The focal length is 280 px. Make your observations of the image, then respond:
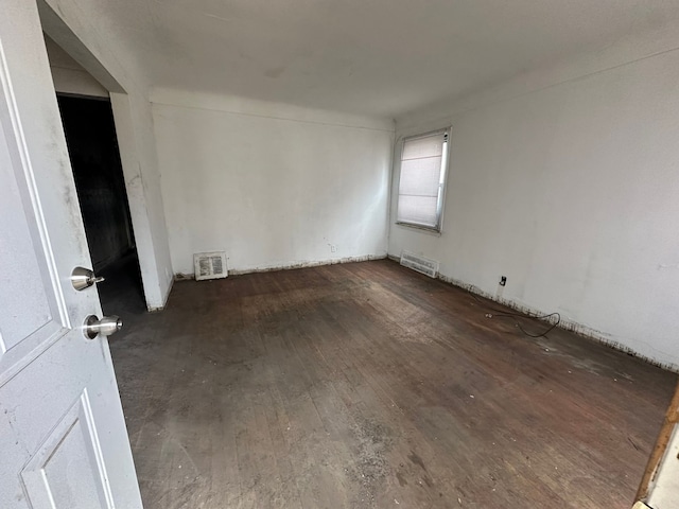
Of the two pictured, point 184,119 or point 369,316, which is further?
point 184,119

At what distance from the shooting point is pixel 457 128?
3.72 meters

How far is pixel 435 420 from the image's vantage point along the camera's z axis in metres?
1.68

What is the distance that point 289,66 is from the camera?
2818 mm

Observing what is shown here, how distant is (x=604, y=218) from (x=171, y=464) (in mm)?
3595

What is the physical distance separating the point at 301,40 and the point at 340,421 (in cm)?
287

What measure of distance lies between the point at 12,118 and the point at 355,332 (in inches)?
97.3

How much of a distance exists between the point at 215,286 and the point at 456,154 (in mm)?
3702

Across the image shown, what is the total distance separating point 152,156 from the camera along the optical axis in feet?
10.7

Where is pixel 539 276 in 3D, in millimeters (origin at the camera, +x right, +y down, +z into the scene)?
(2116, 230, 2957)

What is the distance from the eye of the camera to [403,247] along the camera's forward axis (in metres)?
4.95

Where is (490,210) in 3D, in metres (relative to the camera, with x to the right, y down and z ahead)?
(1.83, -0.53, 3.39)

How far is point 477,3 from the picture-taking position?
5.99 feet

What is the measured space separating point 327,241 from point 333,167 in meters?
1.25

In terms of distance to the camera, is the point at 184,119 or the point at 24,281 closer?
the point at 24,281

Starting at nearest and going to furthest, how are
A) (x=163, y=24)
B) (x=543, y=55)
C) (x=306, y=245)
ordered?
(x=163, y=24)
(x=543, y=55)
(x=306, y=245)

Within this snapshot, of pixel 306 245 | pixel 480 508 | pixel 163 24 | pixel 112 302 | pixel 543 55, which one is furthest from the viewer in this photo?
pixel 306 245

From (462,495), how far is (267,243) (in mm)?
3807

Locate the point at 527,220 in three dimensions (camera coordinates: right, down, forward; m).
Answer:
(2.03, -0.37, 3.02)

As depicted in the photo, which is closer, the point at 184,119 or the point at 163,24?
the point at 163,24

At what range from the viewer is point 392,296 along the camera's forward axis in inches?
140

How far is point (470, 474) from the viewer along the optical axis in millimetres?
1361

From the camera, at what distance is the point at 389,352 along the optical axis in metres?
2.35
